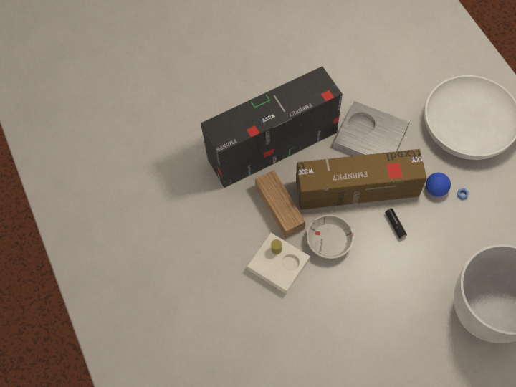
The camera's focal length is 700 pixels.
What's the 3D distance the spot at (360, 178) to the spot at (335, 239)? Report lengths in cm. 10.6 centimeters
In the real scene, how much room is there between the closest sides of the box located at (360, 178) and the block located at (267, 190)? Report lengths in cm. 1.0 centimeters
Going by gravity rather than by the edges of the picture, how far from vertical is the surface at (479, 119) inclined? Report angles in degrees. 90°
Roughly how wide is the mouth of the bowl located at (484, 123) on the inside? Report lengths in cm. 15.2 centimeters
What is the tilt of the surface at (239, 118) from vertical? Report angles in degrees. 90°
